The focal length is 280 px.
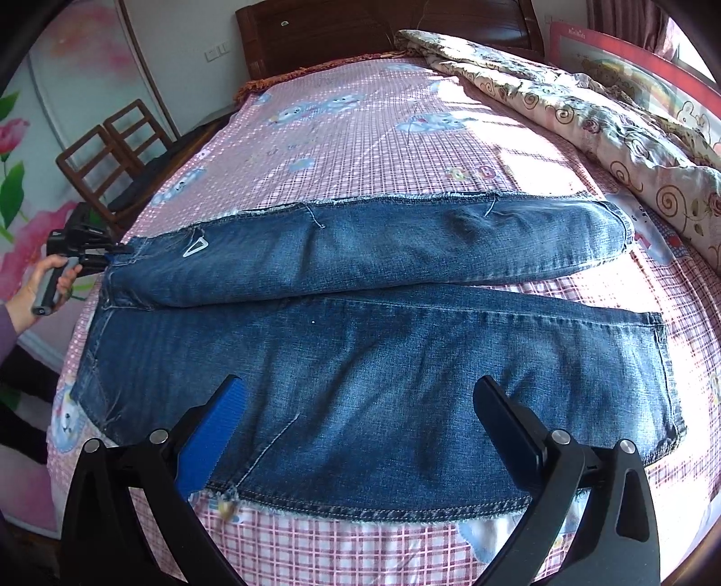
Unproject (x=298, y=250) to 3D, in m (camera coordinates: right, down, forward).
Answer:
(-0.062, -0.051, 0.267)

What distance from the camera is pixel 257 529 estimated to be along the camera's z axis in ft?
0.501

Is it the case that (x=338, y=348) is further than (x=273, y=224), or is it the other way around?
(x=273, y=224)

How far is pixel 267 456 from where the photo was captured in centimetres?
18.3

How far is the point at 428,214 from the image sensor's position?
299 millimetres

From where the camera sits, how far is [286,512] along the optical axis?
15.8 cm

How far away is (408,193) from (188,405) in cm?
35.7

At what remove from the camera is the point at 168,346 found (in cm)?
26.1

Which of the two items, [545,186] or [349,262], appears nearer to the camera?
[349,262]

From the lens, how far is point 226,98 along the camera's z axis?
4.420ft

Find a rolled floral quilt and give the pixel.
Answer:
(586,121)

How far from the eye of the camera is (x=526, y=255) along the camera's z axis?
22.3 cm

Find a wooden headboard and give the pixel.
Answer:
[360,32]

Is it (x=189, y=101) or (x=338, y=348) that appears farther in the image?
(x=189, y=101)

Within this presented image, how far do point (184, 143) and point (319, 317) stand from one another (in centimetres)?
141.5

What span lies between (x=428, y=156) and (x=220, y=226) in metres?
0.346

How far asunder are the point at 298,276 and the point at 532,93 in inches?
26.58

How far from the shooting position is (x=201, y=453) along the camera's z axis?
2.69 inches

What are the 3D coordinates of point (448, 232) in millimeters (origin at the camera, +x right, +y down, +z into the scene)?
(86, -68, 258)
